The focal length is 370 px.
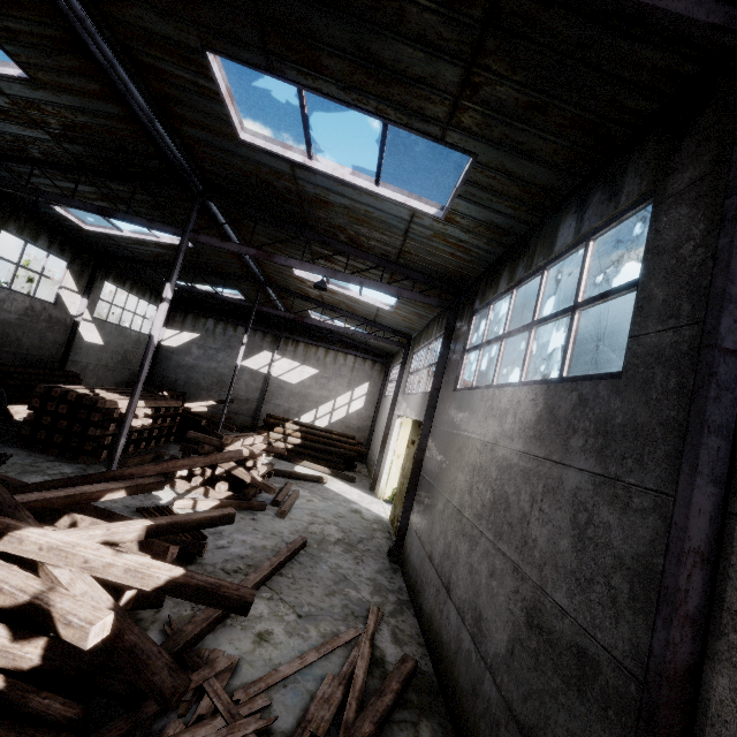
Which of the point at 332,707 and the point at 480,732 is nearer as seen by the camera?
the point at 480,732

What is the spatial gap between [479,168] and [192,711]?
8322 millimetres

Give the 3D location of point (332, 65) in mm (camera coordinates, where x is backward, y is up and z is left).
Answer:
(-5043, 4153, 496)

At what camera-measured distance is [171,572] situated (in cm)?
471

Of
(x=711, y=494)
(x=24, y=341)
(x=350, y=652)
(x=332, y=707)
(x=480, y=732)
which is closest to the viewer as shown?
(x=711, y=494)

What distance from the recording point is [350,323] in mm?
20969

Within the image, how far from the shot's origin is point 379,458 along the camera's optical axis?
18047mm

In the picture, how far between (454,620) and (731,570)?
4560 millimetres

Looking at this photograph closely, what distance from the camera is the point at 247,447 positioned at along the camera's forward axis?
40.1ft

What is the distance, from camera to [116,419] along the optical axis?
12664 millimetres

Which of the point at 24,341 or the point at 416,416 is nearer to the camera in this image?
the point at 416,416

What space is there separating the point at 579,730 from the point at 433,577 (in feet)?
14.1

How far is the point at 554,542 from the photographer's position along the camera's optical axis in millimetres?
3928

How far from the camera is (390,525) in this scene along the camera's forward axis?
43.3 ft

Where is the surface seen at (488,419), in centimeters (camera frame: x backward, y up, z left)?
(-649, -90, -212)

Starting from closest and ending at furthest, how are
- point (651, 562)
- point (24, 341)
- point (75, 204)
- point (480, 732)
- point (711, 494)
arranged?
point (711, 494) < point (651, 562) < point (480, 732) < point (75, 204) < point (24, 341)

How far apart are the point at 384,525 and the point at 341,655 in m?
7.31

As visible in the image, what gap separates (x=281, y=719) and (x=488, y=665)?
8.59ft

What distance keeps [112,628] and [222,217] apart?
11374 mm

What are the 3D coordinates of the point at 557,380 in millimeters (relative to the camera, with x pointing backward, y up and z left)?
(-4773, -157, -2454)

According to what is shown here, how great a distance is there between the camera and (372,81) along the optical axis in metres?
5.06

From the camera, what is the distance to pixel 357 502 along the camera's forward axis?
15.2 meters
